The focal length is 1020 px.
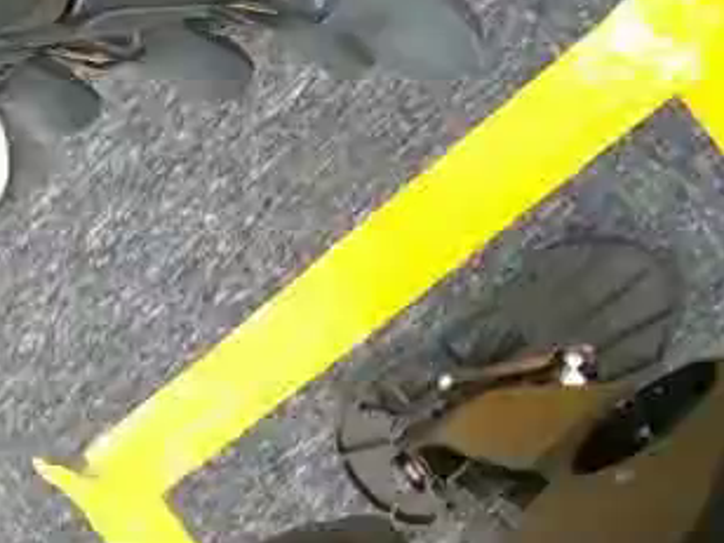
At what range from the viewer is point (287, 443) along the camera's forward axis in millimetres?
732

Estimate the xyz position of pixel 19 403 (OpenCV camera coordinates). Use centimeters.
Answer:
(-27.2, 10.4, 77.0)

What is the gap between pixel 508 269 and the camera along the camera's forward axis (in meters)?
0.677

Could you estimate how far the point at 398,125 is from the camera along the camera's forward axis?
0.680m

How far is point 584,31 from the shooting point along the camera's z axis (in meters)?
0.650

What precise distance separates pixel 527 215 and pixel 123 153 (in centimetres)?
28.4

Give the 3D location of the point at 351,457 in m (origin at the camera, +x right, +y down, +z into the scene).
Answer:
(-0.010, 0.130, 0.709)

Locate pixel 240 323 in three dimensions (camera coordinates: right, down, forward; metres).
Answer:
(-0.090, 0.037, 0.724)

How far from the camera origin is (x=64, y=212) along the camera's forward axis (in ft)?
2.413

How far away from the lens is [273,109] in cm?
69.3

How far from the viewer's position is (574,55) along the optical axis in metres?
0.652

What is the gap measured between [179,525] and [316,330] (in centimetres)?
19.3

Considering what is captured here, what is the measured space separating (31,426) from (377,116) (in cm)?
36.2

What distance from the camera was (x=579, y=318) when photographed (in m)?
0.661

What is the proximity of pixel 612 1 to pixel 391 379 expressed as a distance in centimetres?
27.6

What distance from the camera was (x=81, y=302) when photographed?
2.443 feet
